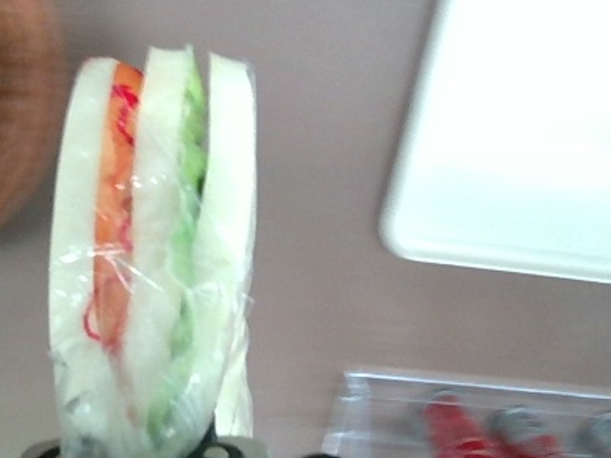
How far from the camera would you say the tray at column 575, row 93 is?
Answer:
46.8 cm
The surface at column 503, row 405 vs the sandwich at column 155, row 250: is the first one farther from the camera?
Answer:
yep
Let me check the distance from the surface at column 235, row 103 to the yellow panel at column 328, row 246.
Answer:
not in this picture
